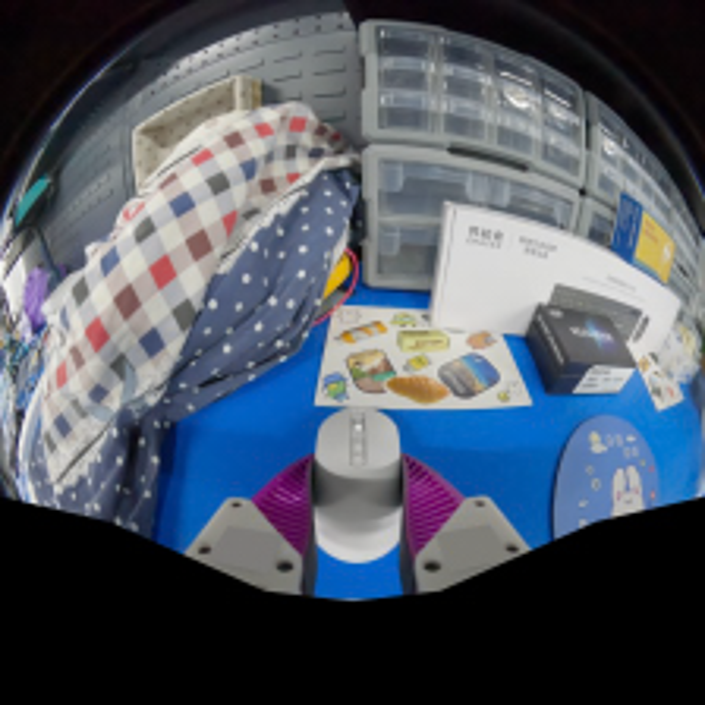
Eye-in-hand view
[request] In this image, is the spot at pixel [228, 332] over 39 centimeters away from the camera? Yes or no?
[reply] No.
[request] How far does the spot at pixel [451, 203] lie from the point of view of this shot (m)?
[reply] 0.261 meters.
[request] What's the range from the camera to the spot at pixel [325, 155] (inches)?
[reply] 11.1 inches.
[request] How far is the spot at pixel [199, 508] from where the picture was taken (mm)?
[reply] 163 millimeters.
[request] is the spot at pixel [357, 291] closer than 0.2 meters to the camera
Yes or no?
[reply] No.
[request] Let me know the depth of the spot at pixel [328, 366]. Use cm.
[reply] 27.1 centimeters.
